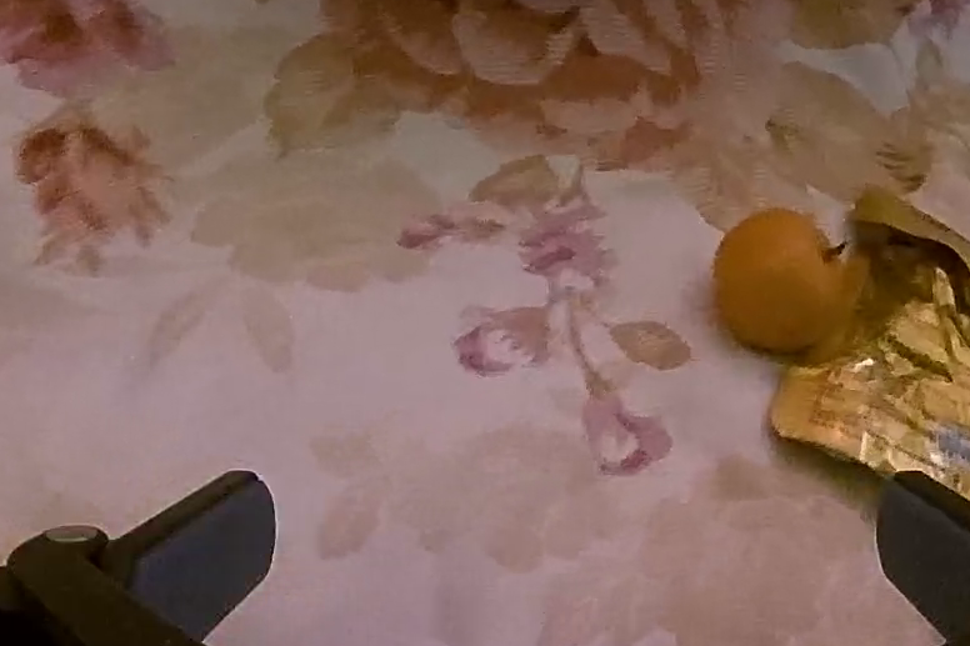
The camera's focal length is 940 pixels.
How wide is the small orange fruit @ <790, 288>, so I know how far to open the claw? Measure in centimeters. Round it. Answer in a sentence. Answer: I'd estimate 4 cm.
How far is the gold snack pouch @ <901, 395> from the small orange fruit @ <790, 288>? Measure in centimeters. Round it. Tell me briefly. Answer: About 4 cm.
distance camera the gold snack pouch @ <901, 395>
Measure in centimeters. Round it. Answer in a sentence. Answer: It's 22 cm away.
